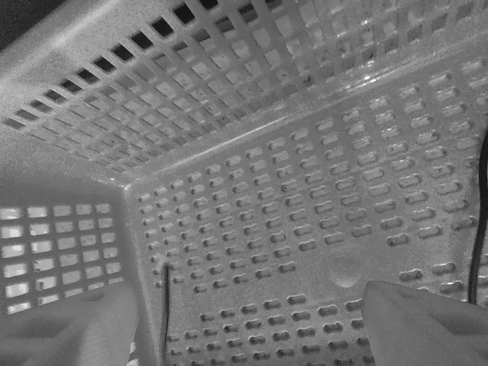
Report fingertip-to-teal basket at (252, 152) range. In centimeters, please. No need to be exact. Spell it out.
eleven centimetres
